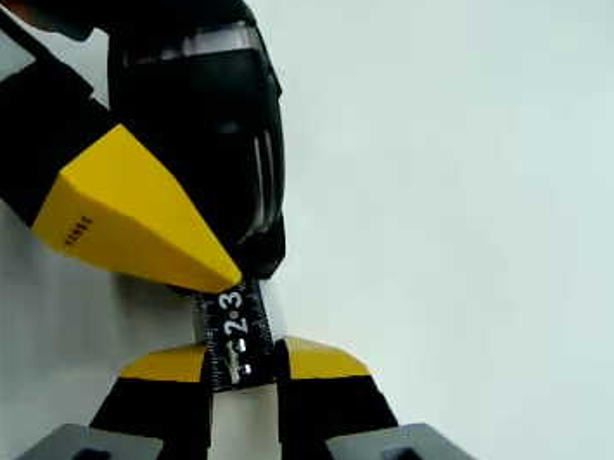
How much distance separates the camera from the black tape measure at (204, 116) (millimeters)?
Answer: 79 millimeters
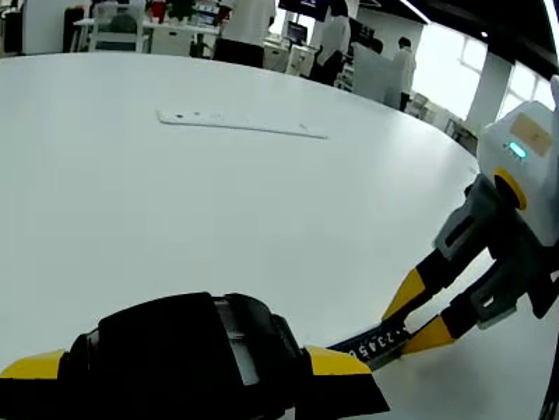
How much distance separates the camera from point (7, 66) (millimeters)?
Answer: 435 millimeters
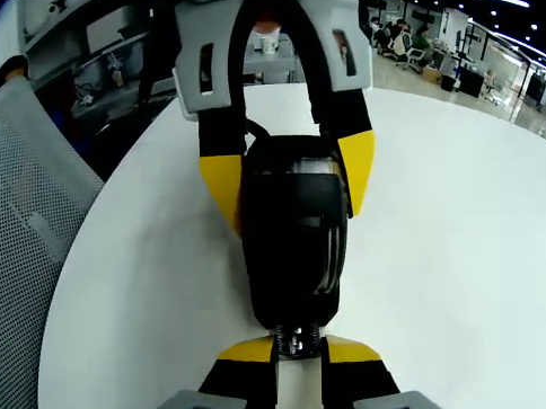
How much distance separates the camera from the case at (294, 225) (millimeters)?
Answer: 93 millimeters
